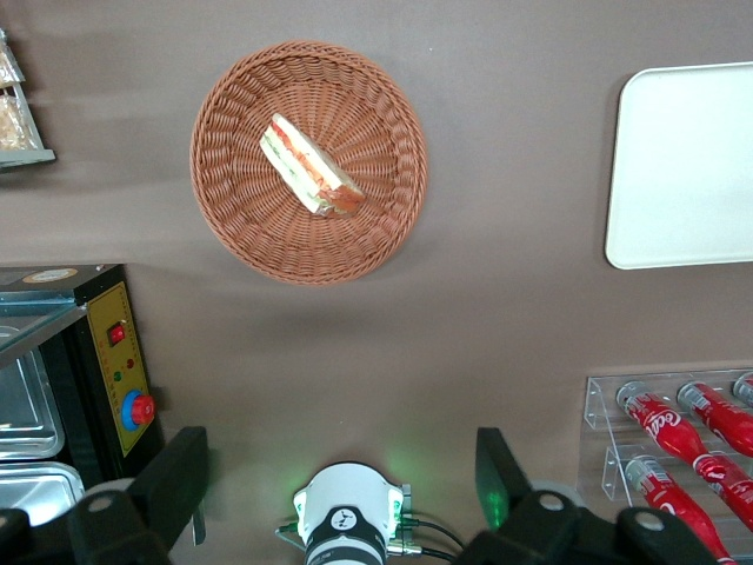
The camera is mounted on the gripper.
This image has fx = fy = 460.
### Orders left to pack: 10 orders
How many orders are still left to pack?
10 orders

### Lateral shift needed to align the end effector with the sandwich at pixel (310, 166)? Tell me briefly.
Roughly 0.065 m left for the sandwich at pixel (310, 166).

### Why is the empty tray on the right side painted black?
The empty tray on the right is actually white, not black.

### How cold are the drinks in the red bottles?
I can't tell how cold the drinks are from a photo.

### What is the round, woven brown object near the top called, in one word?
Basket

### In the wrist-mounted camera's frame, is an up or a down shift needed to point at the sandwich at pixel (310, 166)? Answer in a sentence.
Shift up, then it points at the sandwich at pixel (310, 166).

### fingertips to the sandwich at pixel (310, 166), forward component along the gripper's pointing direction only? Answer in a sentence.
That'd be 0.381 m.

